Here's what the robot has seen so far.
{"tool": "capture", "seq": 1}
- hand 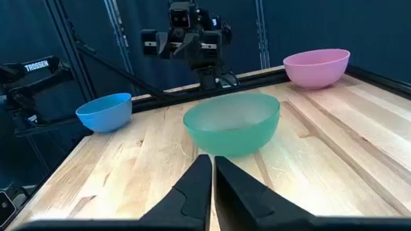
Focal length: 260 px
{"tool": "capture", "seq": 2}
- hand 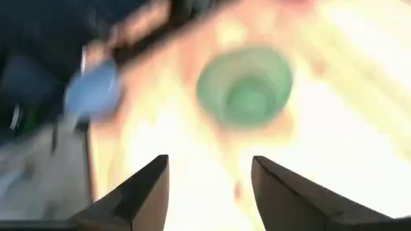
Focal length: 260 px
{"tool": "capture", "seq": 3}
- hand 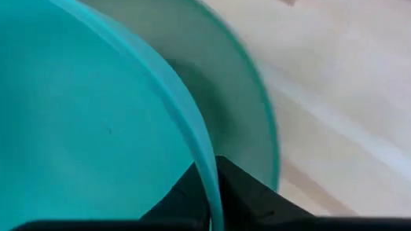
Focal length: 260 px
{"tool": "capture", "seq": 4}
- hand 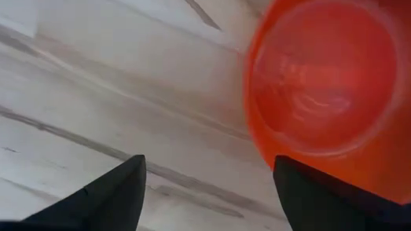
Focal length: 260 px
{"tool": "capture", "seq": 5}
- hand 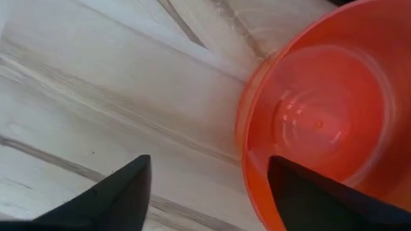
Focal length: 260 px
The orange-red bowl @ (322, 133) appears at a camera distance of 5.8 inches.
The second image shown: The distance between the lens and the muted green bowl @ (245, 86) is 20.0 inches.
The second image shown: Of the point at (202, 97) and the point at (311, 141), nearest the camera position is the point at (311, 141).
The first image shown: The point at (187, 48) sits 21.3 inches from the camera.
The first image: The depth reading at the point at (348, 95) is 22.9 inches.
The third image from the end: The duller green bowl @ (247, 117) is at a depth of 6.7 inches.
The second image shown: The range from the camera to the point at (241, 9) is 25.3 inches.
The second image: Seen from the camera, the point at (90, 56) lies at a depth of 31.7 inches.
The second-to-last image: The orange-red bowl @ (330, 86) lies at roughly 5.9 inches from the camera.
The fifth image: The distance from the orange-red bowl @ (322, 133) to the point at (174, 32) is 3.9 inches.
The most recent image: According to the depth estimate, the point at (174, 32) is 5.2 inches from the camera.
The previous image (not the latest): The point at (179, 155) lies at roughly 6.0 inches from the camera.
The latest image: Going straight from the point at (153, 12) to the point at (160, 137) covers 2.6 inches.
